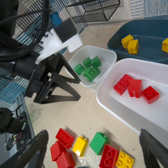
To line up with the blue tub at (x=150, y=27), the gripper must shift right.
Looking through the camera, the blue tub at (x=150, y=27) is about 0.354 metres away.
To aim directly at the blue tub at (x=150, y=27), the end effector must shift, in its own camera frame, up.
